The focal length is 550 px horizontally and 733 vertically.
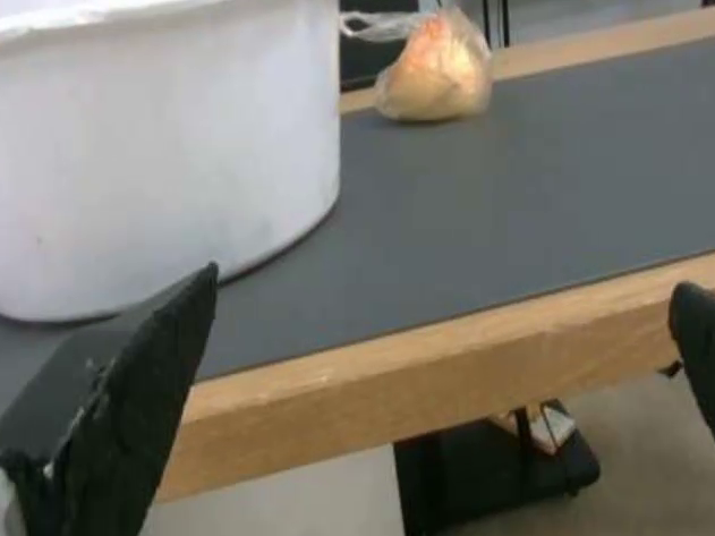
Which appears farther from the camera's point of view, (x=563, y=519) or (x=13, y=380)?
(x=563, y=519)

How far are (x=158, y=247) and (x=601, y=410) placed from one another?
53.40 inches

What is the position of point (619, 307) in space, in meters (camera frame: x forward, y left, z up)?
(0.199, -0.098, -0.011)

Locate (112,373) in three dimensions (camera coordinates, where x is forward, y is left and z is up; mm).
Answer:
(93, 40, -13)

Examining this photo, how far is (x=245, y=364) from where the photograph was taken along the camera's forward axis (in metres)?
0.215

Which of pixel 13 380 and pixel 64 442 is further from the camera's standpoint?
pixel 13 380

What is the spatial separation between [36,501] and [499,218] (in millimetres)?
236

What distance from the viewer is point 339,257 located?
0.902 feet

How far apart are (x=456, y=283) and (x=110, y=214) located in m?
0.145

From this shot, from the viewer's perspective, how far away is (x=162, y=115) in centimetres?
22.6

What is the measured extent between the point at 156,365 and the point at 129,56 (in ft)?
0.452

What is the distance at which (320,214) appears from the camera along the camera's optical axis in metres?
0.306

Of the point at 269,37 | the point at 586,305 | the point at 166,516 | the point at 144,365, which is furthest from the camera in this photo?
the point at 166,516

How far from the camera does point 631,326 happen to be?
201 millimetres

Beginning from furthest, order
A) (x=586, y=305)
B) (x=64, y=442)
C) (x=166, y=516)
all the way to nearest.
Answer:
(x=166, y=516), (x=586, y=305), (x=64, y=442)

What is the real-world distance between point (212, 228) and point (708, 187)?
24.0 cm

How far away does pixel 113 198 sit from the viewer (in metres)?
0.233

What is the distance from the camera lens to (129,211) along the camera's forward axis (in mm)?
237

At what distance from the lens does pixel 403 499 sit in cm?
106.0

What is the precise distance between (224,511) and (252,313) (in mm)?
852

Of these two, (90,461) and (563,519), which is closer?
(90,461)

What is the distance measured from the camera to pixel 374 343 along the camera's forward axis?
210mm

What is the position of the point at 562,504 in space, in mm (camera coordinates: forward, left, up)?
(1151, -446, -386)
